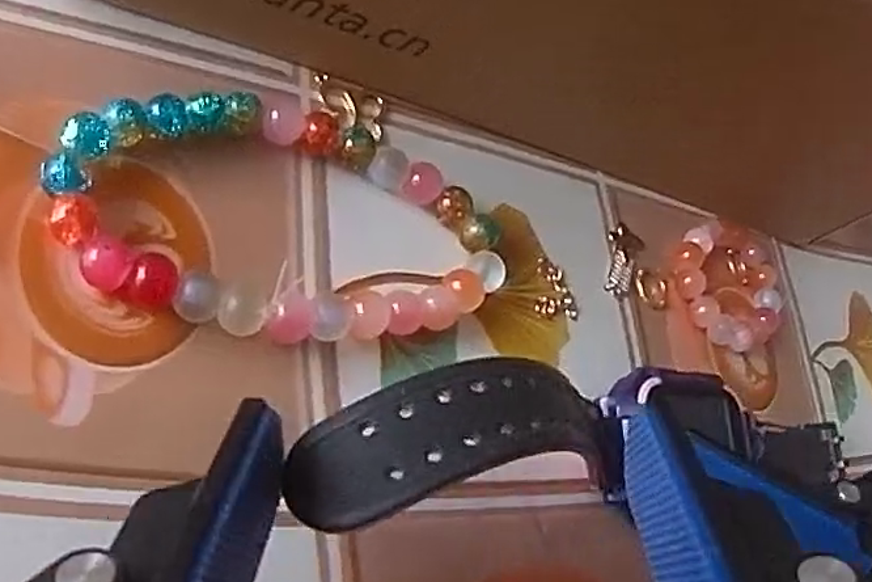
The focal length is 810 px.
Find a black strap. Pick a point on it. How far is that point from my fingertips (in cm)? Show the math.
Where the fingertips would meet: pixel (443, 438), depth ≈ 13.1 cm
Black strap: pixel (432, 430), depth ≈ 11.2 cm
Ahead = object depth − fingertip depth = 11.2 − 13.1 = -1.9 cm
Right of the fingertips ≈ -0.1 cm
Down from the fingertips ≈ -0.6 cm
Distance = √(ahead² + right² + down²) = √((-1.9)² + (-0.1)² + (-0.6)²) = 2.0 cm
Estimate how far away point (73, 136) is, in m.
0.144
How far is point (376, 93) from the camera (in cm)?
20.5
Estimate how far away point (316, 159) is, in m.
0.187
